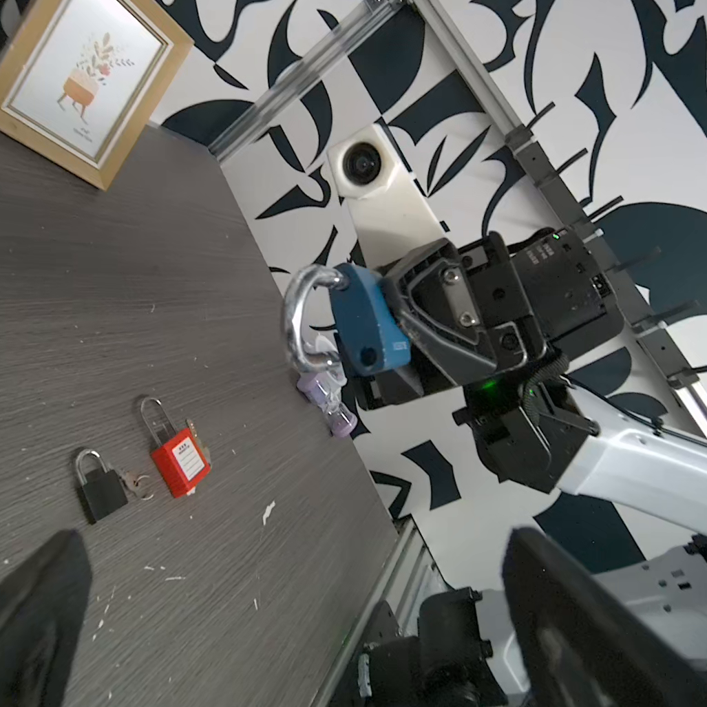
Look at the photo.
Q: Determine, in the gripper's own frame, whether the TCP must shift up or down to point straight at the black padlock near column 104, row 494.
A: It's down.
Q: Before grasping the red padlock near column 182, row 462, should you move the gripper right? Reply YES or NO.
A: NO
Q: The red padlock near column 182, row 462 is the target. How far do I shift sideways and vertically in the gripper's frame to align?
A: Go 9.5 cm left and 22.5 cm down.
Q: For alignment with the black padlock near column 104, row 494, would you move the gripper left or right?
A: Left, no doubt.
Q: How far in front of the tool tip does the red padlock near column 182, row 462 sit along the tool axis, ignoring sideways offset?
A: 24.8 cm forward.
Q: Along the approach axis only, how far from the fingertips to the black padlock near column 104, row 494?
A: 19.2 cm forward.
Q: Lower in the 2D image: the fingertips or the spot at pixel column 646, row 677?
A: The spot at pixel column 646, row 677 is lower in the 2D image.
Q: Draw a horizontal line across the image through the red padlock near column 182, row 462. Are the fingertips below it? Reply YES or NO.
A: YES.
